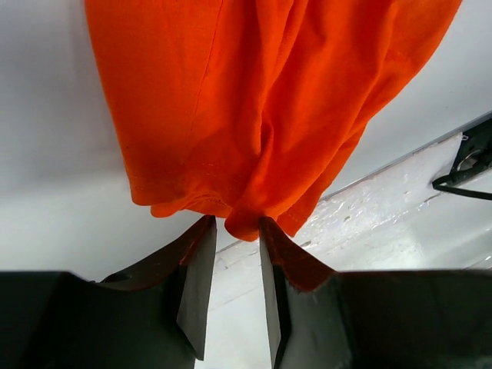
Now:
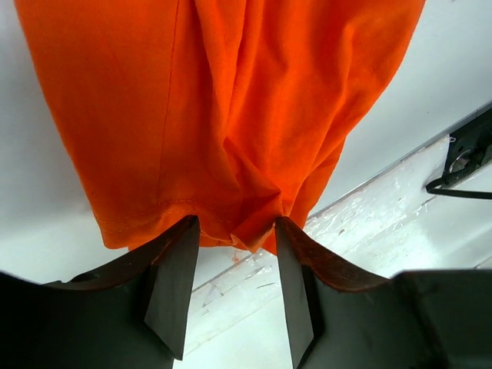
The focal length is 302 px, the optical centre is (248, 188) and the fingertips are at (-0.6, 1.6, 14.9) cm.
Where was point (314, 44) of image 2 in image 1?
[354, 22]
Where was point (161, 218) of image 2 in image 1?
[186, 180]
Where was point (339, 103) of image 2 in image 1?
[372, 84]
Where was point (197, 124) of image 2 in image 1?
[232, 87]
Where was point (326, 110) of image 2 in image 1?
[358, 90]
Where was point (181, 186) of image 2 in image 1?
[207, 150]
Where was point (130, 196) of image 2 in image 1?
[159, 153]
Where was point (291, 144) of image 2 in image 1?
[318, 120]
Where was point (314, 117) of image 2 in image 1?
[344, 96]
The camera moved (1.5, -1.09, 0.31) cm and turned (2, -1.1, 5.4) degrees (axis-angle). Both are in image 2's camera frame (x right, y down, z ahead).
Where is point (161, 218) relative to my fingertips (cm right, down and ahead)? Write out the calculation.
In image 1: (186, 180)
Lens distortion: small
Without the rotation = (186, 180) rotated by (-2, 1.1, -5.4) degrees = (192, 196)
Disparity in x = 192 - 161 = 31 px
Pixels from centre = 192 - 248 = -56 px
Depth = (focal length * move right - pixels from centre * move ahead) / disparity = (302 * 1.5 - (-56) * 0.31) / 31 = (453 - (-17.36)) / 31 = 470.36 / 31 = 15.2 cm
Right of the camera = (x - centre x) * depth / focal length = (161 - 248) * 15.2 / 302 = -4.4 cm
Down from the camera = (y - centre y) * depth / focal length = (218 - 188) * 15.2 / 302 = 1.5 cm
From the fingertips = (right, down, depth) - fingertips = (-4.4, 1.5, 15.2) - (-0.6, 1.6, 14.9) = (-3.8, -0.1, 0.3) cm
Is that point where the fingertips would close? maybe
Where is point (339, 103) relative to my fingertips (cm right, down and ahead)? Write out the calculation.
In image 1: (372, 84)
Lens distortion: small
Without the rotation = (372, 84) rotated by (-2, 1.1, -5.4) degrees = (367, 84)
Disparity in x = 367 - 339 = 28 px
Pixels from centre = 367 - 248 = 119 px
Depth = (focal length * move right - pixels from centre * move ahead) / disparity = (302 * 1.5 - 119 * 0.31) / 28 = (453 - 36.89) / 28 = 416.11 / 28 = 14.9 cm
Right of the camera = (x - centre x) * depth / focal length = (339 - 248) * 14.9 / 302 = 4.5 cm
Down from the camera = (y - centre y) * depth / focal length = (103 - 188) * 14.9 / 302 = -4.2 cm
From the fingertips = (right, down, depth) - fingertips = (4.5, -4.2, 14.9) - (-0.6, 1.6, 14.9) = (5.1, -5.8, 0.0) cm
Is that point where the fingertips would close? no
